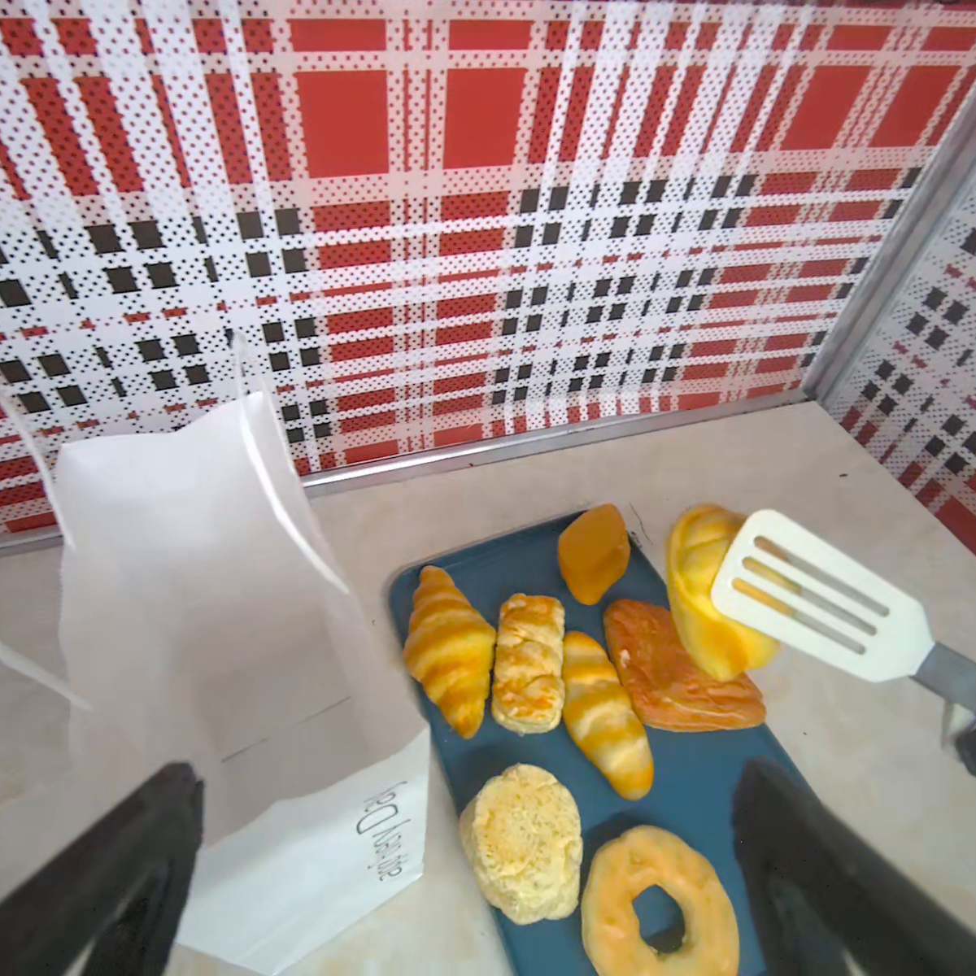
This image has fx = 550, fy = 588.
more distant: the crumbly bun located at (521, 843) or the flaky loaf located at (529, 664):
flaky loaf
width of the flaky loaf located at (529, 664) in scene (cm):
6
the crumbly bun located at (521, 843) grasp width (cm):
8
